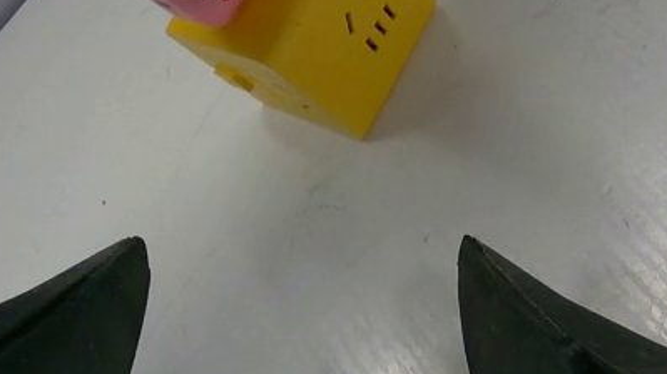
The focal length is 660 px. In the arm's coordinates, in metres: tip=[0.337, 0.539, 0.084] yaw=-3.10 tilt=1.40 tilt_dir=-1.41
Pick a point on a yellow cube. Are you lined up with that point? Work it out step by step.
Yellow cube: at (310, 29)
Going straight down, the gripper lands at: (426, 323)
Error right in the picture: about -0.008 m
Error up in the picture: about 0.078 m
Picture right, in the arm's axes = (cos(yaw), sin(yaw)) = (cos(-3.10), sin(-3.10)) = (-0.999, -0.042)
Picture up, in the arm's axes = (-sin(yaw), cos(yaw)) = (0.042, -0.999)
Move = error right * picture right + error up * picture up = -0.008 * (-0.999, -0.042) + 0.078 * (0.042, -0.999) = (0.011, -0.078) m
New position = tip + move = (0.337, 0.539) + (0.011, -0.078) = (0.348, 0.461) m
Length of the move = sqrt(0.011^2 + (-0.078)^2) = 0.079 m
Lined up (within 0.02 m)? 0.079 >= 0.02, so no
